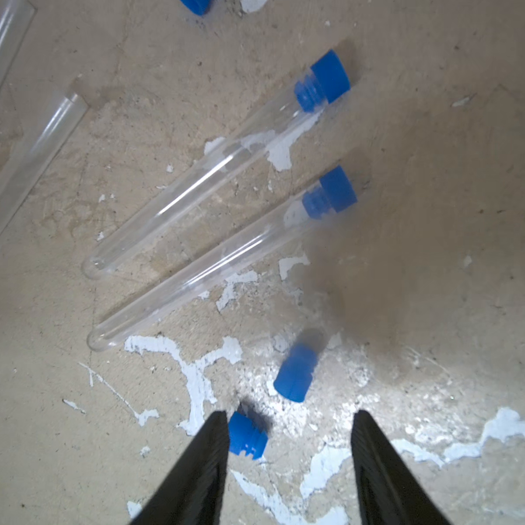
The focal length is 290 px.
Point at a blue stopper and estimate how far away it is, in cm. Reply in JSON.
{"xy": [247, 440], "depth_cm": 14.2}
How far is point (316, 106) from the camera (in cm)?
12.5
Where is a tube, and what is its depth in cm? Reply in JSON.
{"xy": [323, 84], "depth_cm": 11.7}
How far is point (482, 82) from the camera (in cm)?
11.5
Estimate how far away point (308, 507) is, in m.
0.15
